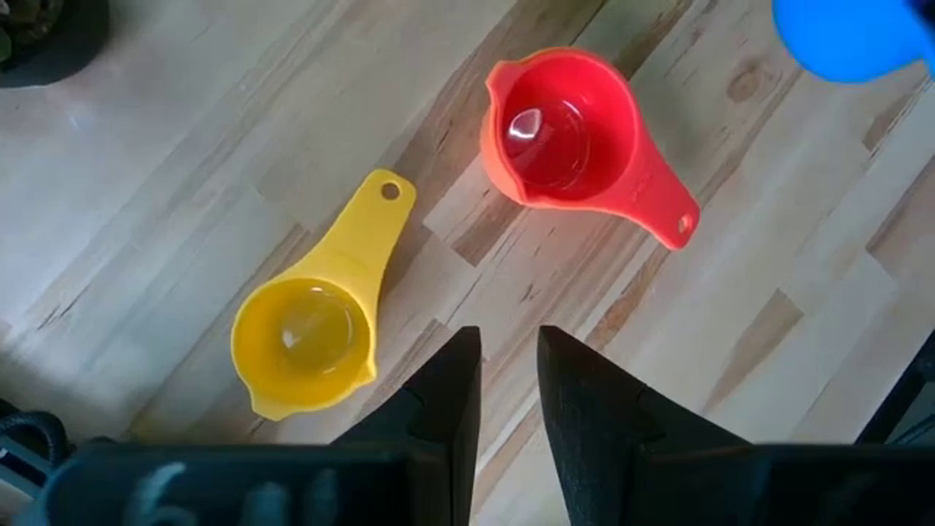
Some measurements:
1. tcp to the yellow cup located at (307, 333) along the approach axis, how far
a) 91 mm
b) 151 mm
b
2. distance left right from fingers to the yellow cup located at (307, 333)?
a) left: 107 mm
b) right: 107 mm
a
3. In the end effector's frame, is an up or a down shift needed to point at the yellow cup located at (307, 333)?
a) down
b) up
a
